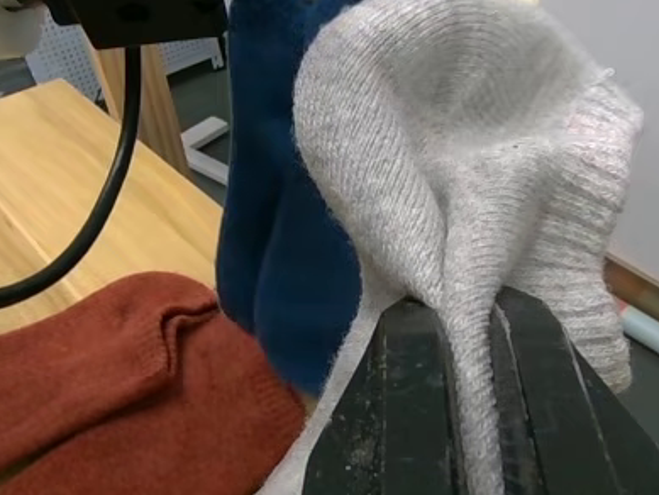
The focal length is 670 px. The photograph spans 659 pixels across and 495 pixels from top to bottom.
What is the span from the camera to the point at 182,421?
1.014 feet

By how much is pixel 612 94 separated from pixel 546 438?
0.227 ft

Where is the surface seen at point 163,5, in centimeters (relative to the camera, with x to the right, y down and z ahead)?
(-3.4, -5.0, 13.9)

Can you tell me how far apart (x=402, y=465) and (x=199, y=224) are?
0.367 metres

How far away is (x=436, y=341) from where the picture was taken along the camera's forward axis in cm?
7.8

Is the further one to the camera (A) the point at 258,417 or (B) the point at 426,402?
(A) the point at 258,417

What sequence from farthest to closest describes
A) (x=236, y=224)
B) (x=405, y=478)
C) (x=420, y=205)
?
(x=236, y=224), (x=420, y=205), (x=405, y=478)

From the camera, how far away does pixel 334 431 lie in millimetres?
71

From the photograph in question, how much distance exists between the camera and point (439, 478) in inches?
2.38

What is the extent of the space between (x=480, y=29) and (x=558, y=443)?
0.068 m

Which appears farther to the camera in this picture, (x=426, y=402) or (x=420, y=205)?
(x=420, y=205)

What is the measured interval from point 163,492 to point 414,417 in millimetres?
249

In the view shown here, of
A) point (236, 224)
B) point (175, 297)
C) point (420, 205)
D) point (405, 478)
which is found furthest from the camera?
point (175, 297)

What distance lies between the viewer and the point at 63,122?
52.4 cm

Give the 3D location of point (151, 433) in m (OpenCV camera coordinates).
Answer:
(-0.079, 0.083, 0.307)

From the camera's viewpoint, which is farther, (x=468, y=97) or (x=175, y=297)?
(x=175, y=297)

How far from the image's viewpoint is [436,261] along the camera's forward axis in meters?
0.090

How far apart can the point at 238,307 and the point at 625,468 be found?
0.687ft

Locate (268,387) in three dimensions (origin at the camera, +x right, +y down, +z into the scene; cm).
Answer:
(-2.8, 6.5, 31.7)

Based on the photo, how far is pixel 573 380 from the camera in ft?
0.229

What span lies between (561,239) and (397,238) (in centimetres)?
3.0

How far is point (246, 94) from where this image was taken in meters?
0.193

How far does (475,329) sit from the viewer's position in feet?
0.272
